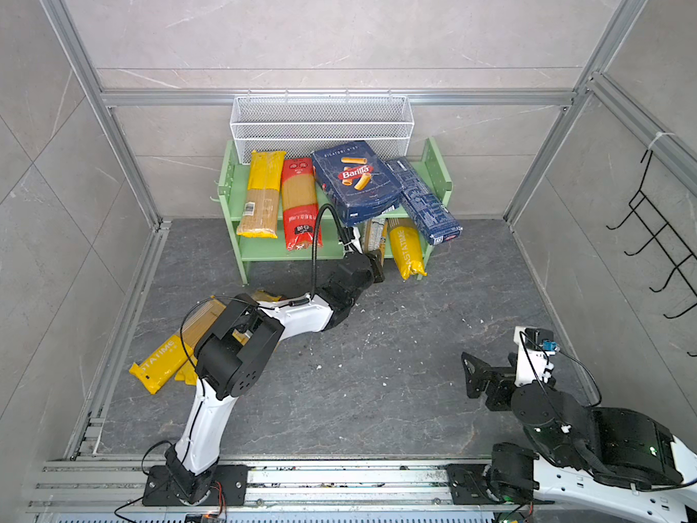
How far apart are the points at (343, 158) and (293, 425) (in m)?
0.62
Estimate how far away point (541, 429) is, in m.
0.47
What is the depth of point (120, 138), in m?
1.01
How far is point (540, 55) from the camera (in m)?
0.88
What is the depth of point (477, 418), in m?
0.84
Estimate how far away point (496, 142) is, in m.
1.05
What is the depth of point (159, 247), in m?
1.18
